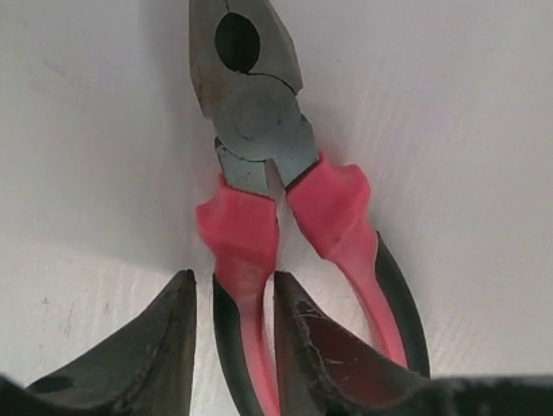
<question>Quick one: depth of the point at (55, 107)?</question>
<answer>5 inches.</answer>
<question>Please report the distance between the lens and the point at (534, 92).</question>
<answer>6 inches.</answer>
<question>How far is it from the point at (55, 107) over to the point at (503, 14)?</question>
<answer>5 inches.</answer>
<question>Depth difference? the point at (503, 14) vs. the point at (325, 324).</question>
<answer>1 inch.</answer>
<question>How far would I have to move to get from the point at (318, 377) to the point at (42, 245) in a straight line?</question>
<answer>4 inches.</answer>
